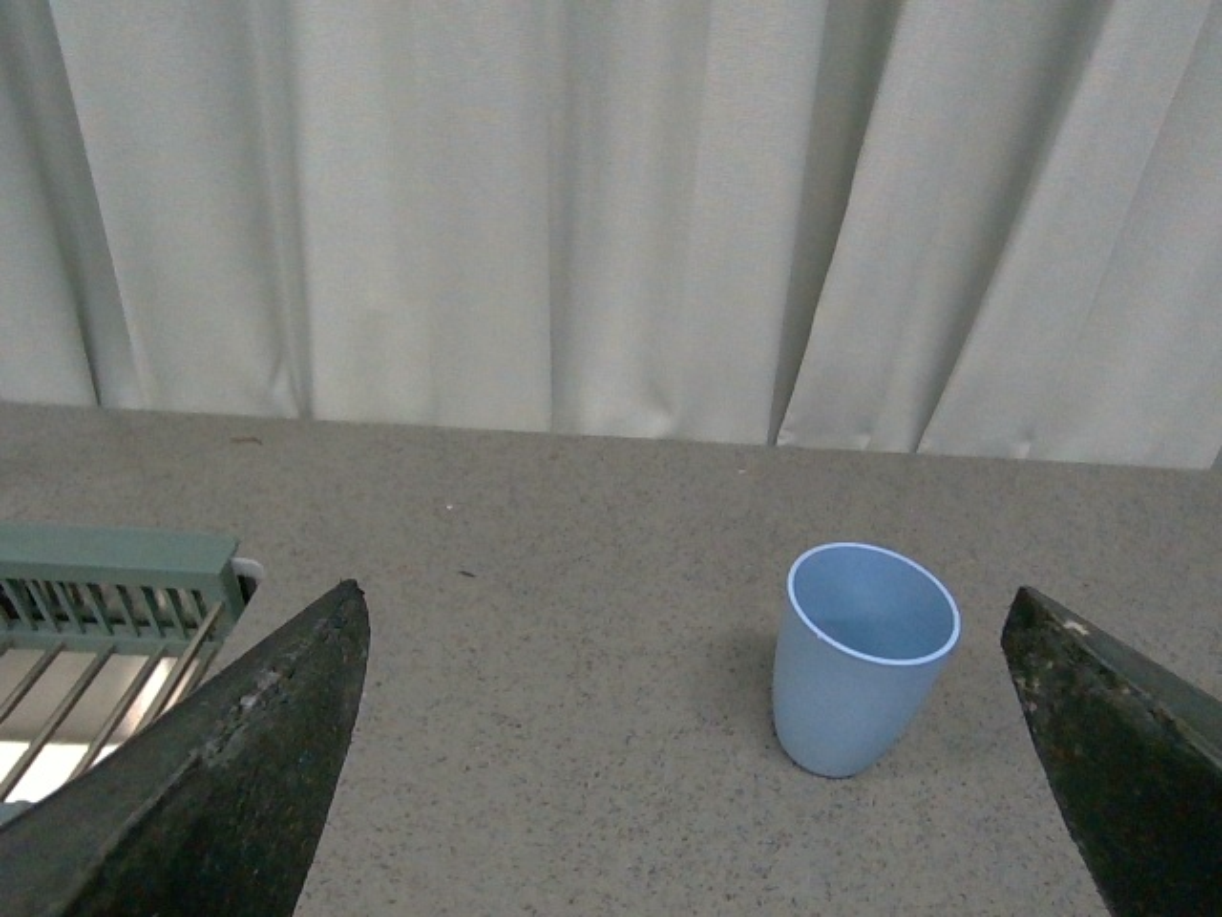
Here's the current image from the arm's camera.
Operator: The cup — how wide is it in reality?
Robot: The real-world width of the cup is close to 75mm.
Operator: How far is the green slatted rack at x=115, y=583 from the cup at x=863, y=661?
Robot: Measured point to point, the green slatted rack and the cup are 460mm apart.
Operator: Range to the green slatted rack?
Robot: In camera coordinates, the green slatted rack has a depth of 490mm.
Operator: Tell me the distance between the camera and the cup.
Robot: In camera coordinates, the cup has a depth of 325mm.
